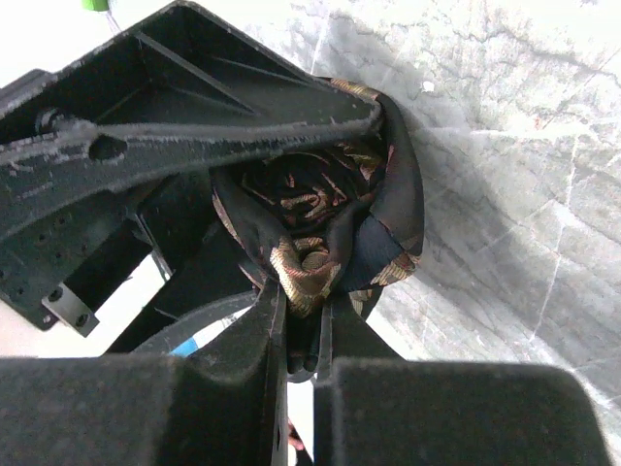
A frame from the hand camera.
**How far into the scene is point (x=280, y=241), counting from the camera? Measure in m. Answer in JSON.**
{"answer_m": 0.121}

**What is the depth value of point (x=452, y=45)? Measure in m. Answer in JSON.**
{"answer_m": 0.105}

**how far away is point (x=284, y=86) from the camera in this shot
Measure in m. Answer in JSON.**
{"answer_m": 0.134}

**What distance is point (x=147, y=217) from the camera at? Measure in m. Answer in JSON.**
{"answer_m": 0.168}

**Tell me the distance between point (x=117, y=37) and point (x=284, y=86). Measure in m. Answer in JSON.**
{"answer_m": 0.051}

